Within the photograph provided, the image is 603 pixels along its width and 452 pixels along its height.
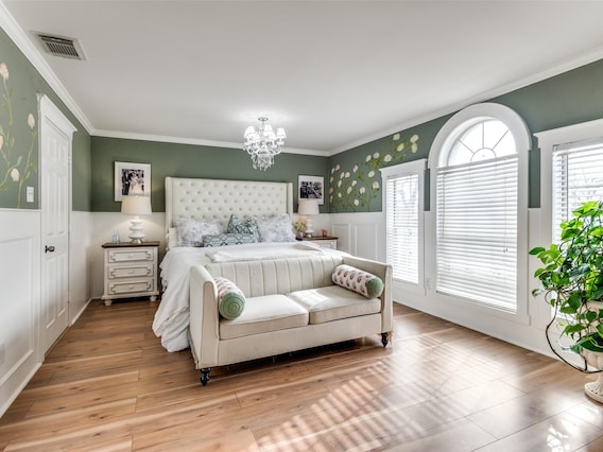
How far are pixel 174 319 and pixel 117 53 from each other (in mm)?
2268

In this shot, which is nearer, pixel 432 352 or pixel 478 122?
pixel 432 352

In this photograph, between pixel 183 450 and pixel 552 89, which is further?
pixel 552 89

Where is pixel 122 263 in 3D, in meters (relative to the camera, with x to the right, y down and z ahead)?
(-2.47, 0.52, 3.98)

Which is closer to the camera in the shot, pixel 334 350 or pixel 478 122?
pixel 334 350

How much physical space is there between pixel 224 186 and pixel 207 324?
3.22 metres

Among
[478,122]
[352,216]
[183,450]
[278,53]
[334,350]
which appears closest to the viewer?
[183,450]

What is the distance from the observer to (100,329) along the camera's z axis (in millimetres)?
3086

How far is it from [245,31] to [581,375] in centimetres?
351

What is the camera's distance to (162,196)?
467cm

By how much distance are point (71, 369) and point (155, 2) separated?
2680mm

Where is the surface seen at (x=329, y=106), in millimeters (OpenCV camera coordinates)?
(318, -1392, 3483)

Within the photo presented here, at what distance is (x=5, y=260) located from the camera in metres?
1.77

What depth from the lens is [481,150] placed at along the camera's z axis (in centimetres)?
334

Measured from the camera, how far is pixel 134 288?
160 inches

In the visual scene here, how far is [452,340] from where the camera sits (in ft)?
9.80

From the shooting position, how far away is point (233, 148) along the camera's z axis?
5.12 meters

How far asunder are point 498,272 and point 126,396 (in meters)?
3.42

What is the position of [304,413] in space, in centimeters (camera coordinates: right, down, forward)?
(1, 115, 183)

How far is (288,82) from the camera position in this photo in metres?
2.80

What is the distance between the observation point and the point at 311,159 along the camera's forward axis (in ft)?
19.2

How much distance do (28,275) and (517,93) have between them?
443cm

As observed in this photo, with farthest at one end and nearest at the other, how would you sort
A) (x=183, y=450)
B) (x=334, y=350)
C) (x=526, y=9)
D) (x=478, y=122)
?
(x=478, y=122) > (x=334, y=350) > (x=526, y=9) > (x=183, y=450)
